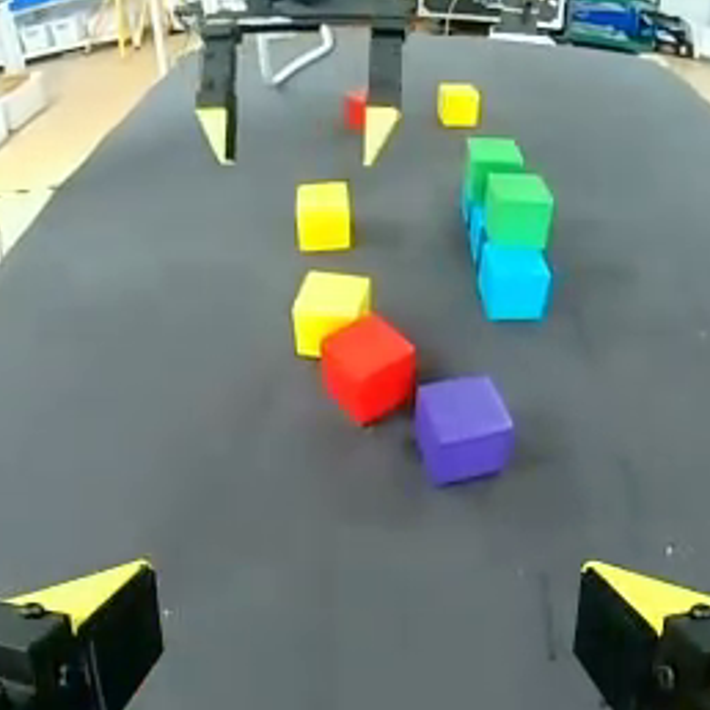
<question>Which should a helper touch first if told to work through the objects from left to right in this photo, the blue cube at 515,279 or the red cube at 367,359?
(a) the red cube
(b) the blue cube</question>
<answer>a</answer>
<question>Suppose the image were accidentally flipped horizontally. Would the red cube at 367,359 then show up to the left or right of the blue cube at 515,279?
(a) right
(b) left</question>
<answer>a</answer>
